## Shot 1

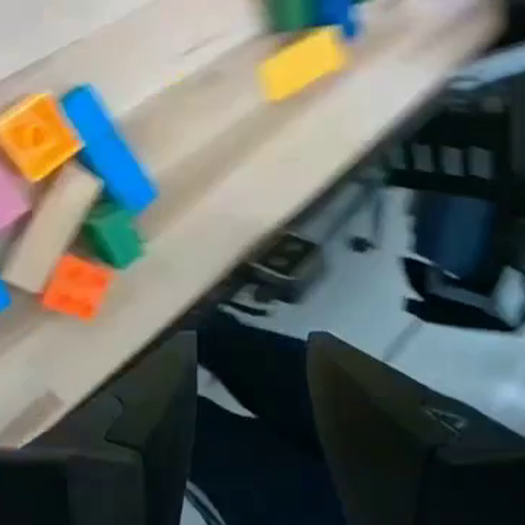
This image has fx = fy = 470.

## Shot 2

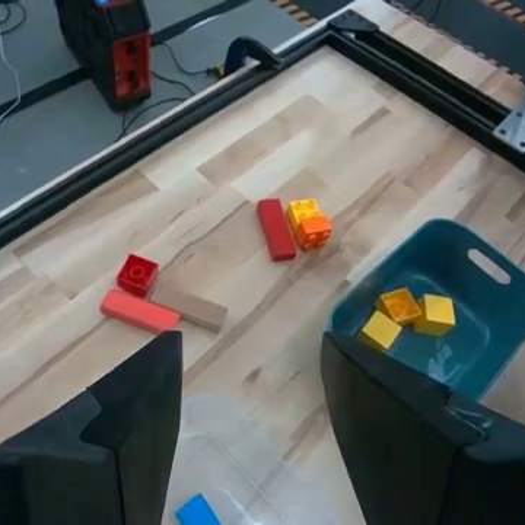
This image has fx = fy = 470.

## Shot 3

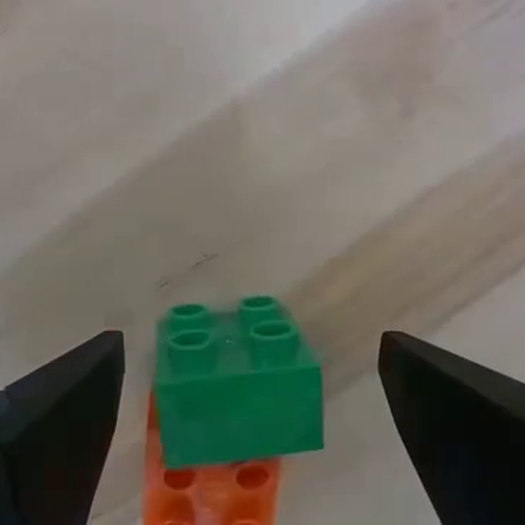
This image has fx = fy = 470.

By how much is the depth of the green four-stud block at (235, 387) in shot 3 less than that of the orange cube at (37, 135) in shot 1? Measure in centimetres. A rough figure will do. 15 centimeters
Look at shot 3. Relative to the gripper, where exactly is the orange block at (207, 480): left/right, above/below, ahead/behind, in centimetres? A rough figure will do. 1 centimeter to the left, 2 centimeters down, 2 centimeters back
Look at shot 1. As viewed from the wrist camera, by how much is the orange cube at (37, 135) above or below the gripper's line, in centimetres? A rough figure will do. 4 centimeters up
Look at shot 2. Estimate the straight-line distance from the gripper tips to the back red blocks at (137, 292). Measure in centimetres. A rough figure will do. 37 centimeters
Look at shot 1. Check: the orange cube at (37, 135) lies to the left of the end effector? yes
